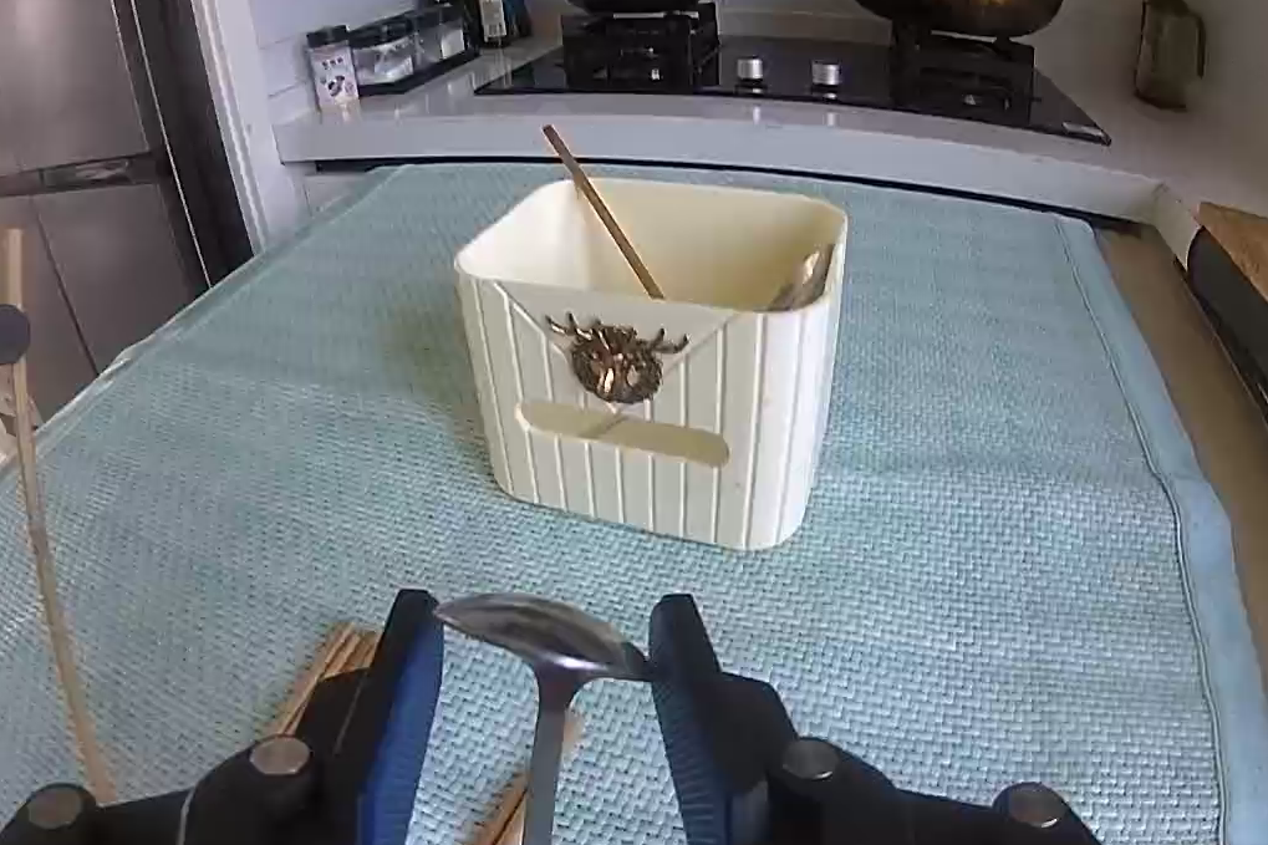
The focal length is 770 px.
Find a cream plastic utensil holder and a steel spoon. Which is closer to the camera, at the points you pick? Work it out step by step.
Cream plastic utensil holder: at (716, 459), depth ≈ 31.1 cm
Steel spoon: at (556, 639), depth ≈ 12.2 cm
Compare the depths: 12.2 < 31.1
Answer: steel spoon
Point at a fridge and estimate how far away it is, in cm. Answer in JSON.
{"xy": [59, 77], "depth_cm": 91.4}
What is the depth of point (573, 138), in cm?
76.1
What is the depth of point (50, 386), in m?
1.477
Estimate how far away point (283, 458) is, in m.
0.432
